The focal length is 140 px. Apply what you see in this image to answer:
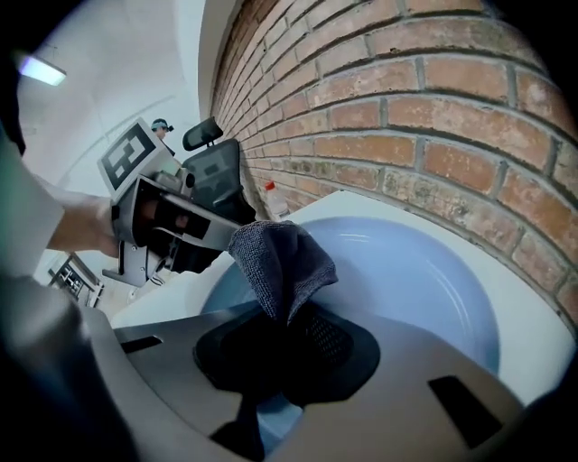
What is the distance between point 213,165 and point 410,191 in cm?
106.9

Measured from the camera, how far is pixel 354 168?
254 mm

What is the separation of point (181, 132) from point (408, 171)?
248.6cm

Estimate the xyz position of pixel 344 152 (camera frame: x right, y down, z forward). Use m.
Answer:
(0.114, -0.169, 0.252)

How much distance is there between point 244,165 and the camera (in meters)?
0.964

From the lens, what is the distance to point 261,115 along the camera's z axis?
1.409ft

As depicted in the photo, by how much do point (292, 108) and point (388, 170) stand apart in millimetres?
301

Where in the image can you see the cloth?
(280, 266)

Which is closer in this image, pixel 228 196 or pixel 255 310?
pixel 255 310

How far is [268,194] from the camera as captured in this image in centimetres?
43.2

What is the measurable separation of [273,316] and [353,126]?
30.7 cm

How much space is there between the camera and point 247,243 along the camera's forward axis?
0.094 m

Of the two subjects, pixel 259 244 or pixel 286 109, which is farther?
pixel 286 109

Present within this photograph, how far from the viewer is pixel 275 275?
0.086 meters

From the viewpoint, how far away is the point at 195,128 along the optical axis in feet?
2.411

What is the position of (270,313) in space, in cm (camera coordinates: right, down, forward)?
(-1.2, 4.9, 7.5)

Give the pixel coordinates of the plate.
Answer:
(407, 280)

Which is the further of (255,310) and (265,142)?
(265,142)

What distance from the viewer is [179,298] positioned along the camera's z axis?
165 millimetres
